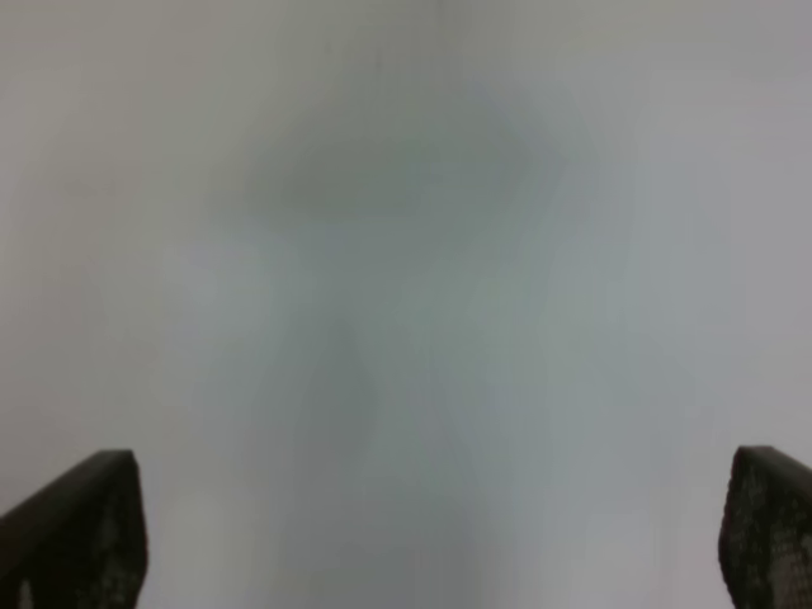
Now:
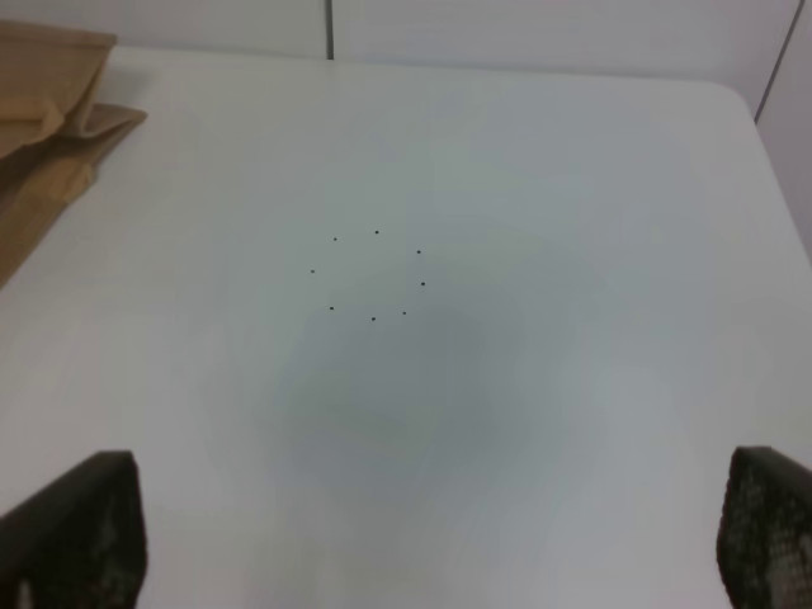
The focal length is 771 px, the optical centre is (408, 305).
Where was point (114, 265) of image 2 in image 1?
[55, 38]
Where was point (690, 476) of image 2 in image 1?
[726, 298]
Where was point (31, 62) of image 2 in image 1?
out of view
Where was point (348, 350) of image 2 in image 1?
[339, 150]
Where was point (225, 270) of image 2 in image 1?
[188, 45]
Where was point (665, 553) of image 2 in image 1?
[690, 385]
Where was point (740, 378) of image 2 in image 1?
[794, 181]
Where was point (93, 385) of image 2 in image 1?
[45, 191]
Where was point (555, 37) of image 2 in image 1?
out of view
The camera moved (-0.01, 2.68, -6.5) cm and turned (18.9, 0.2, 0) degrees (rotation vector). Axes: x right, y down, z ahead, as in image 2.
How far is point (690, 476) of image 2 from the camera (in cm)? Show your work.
Same point in image 1: (726, 298)
Lens distortion: small
With the camera's turn undone = (726, 298) rotated by (-18.9, -0.2, 0) degrees = (740, 561)
Parallax in y = 561 - 476 = 85 px
Pixels from centre = 561 - 305 = 256 px
Depth = (focal length * move down - pixels from centre * move ahead) / parallax = (771 * 2.68 - 256 * (-6.5)) / 85 = (2066.28 - (-1664)) / 85 = 3730.28 / 85 = 43.9 cm
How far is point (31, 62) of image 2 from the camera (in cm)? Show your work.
Same point in image 1: out of view, so can't triangulate
Depth: about 62.2 cm
